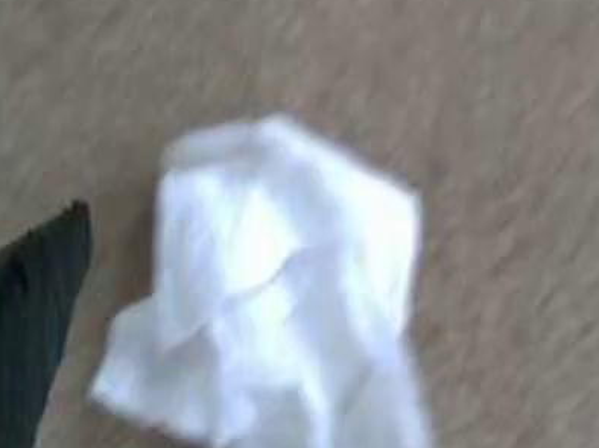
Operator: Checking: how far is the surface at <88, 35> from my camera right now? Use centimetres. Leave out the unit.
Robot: 18.3
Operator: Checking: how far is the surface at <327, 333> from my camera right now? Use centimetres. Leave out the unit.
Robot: 18.2
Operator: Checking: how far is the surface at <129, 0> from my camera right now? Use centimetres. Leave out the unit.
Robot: 18.5
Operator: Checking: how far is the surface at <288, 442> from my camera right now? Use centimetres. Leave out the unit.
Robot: 18.2
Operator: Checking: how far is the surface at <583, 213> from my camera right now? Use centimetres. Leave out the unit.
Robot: 22.0
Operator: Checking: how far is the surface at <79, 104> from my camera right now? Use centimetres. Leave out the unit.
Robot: 18.4
